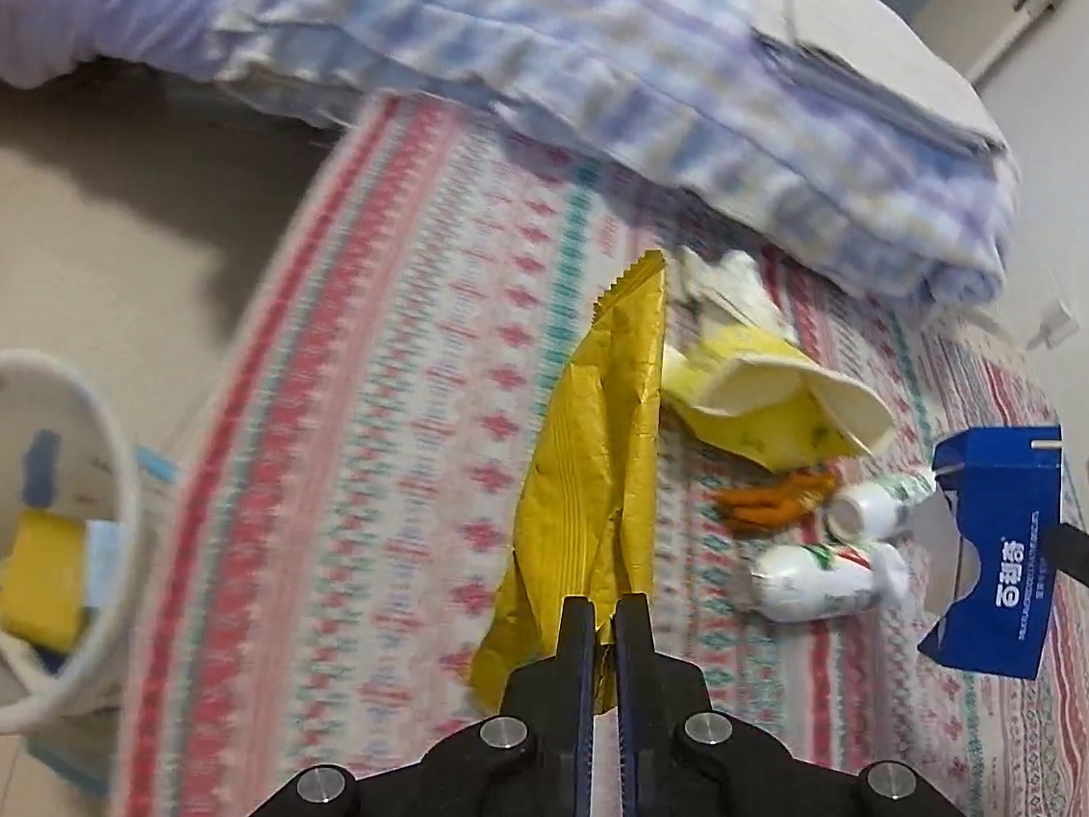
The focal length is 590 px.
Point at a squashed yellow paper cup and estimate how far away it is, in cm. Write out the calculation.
Pixel: (770, 401)
Endpoints: (746, 459), (801, 350)
Size in the image = √((801 − 746)² + (459 − 350)²) = 122 px
Actual size ≈ 6.2 cm
Depth = focal length × actual size / size in the image = 590 × 6.2 / 122 = 30.0 cm
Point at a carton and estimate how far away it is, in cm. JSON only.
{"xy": [999, 546], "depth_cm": 22.4}
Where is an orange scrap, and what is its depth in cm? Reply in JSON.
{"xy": [772, 501], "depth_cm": 28.7}
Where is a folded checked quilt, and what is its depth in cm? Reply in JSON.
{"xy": [625, 45], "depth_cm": 29.9}
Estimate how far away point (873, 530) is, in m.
0.30
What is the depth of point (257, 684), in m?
0.17
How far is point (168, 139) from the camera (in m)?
0.57
